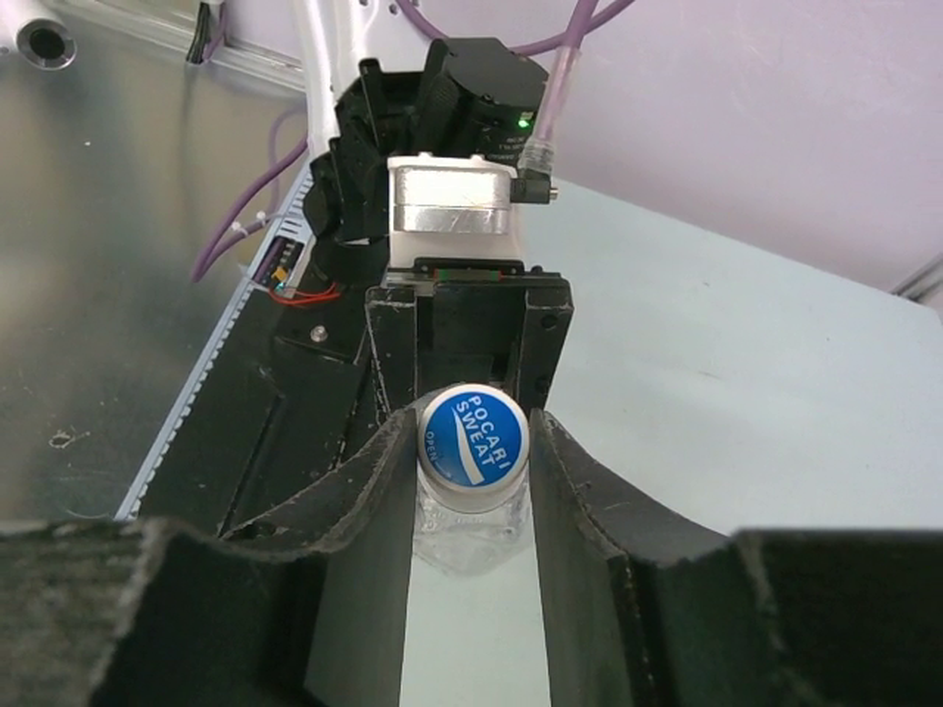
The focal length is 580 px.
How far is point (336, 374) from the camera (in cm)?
49.4
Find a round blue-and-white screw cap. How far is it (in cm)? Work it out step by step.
Location: (473, 426)
Opposite edges: (473, 385), (473, 511)
Apparent size = 511 - 385 = 126 px
Physical size ~ 3.3 cm
Distance from the camera = focal length * physical size / apparent size = 580 * 3.3 / 126 = 15.2 cm
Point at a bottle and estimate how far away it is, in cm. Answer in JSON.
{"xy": [473, 504], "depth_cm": 14.8}
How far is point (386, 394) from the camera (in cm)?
26.6
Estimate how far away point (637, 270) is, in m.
0.69
